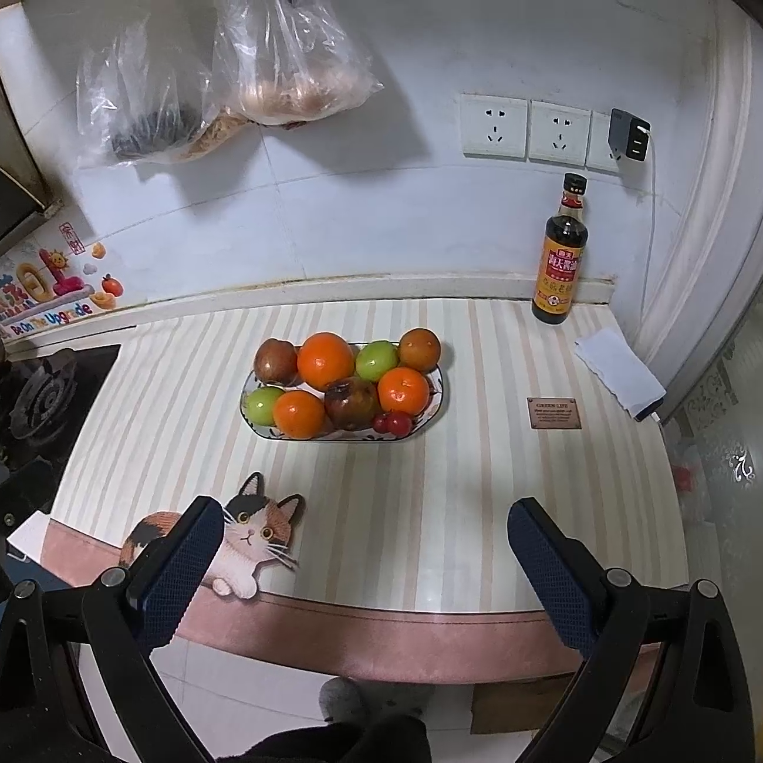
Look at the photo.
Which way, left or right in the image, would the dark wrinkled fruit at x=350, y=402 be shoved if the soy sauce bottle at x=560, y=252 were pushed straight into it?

left

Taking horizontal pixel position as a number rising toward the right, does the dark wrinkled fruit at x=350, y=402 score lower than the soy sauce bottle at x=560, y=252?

yes

